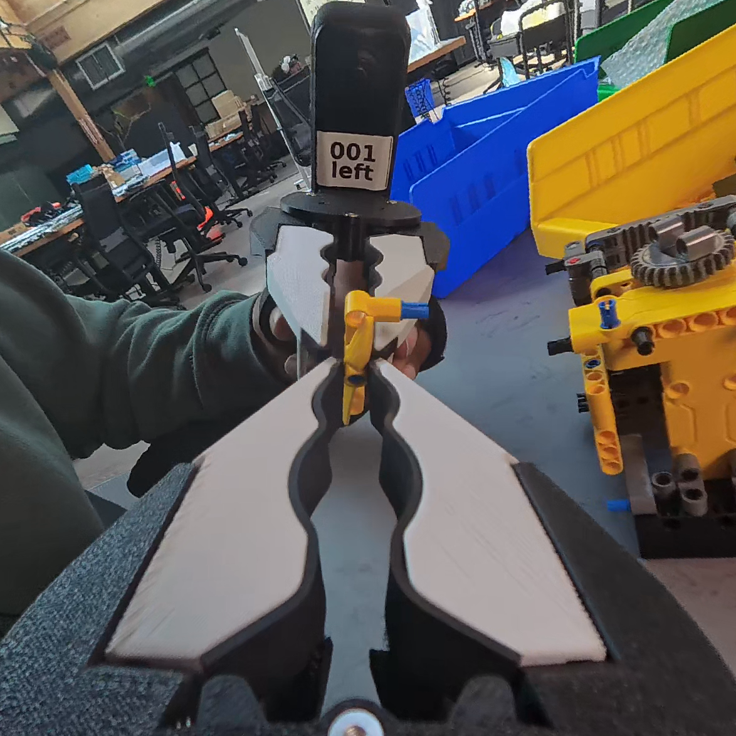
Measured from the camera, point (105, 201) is 129.8 inches away.
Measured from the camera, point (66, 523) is 10.5 inches away.
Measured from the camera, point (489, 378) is 13.2 inches away.
